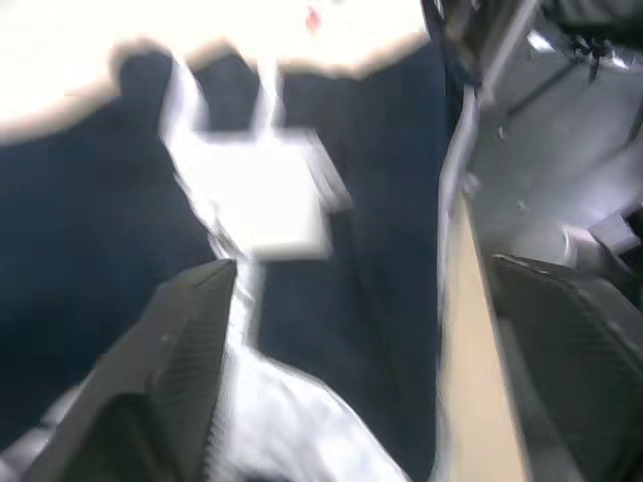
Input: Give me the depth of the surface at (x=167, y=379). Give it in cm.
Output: Close to 6.0 cm.
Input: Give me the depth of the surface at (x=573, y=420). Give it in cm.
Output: Close to 7.2 cm.
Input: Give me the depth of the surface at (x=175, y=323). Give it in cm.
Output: Close to 6.6 cm.
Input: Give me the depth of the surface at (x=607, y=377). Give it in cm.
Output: Close to 6.4 cm.
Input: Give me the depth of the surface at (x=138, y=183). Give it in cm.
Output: Close to 23.1 cm.
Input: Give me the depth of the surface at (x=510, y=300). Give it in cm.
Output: Close to 9.4 cm.
